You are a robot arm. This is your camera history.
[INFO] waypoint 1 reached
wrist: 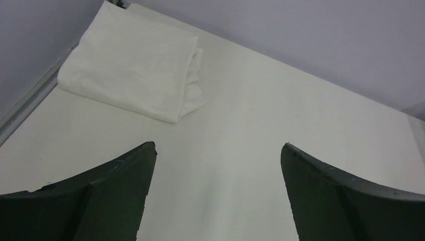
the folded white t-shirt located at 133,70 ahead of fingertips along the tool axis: 0.26 metres
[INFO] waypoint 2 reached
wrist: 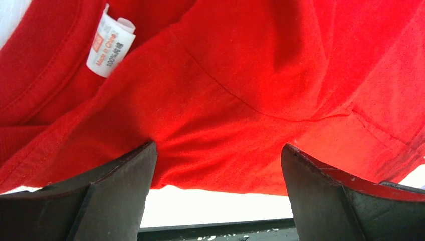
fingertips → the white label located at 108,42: 0.09 metres
